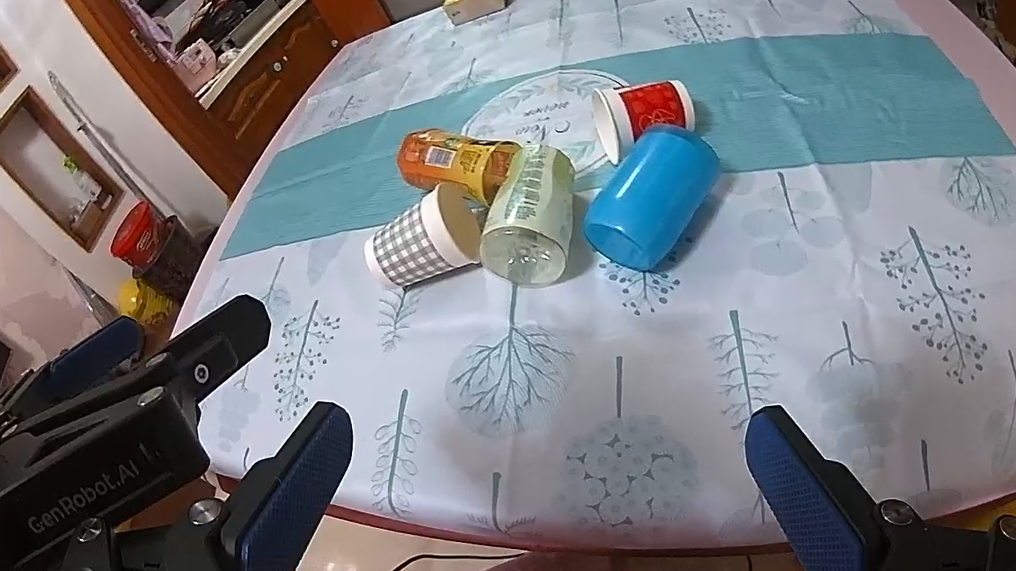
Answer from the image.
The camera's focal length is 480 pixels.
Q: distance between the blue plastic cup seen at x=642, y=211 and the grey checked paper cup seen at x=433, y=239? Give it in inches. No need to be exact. I'd say 7 in.
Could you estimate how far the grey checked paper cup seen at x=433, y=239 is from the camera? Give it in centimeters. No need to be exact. About 38 cm from the camera.
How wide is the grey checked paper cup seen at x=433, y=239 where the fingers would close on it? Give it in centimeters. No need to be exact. My estimate is 6 cm.
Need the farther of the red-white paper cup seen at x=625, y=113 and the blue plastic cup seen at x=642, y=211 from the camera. Probably the red-white paper cup.
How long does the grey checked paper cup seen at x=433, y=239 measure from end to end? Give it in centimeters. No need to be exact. 10 cm, roughly.
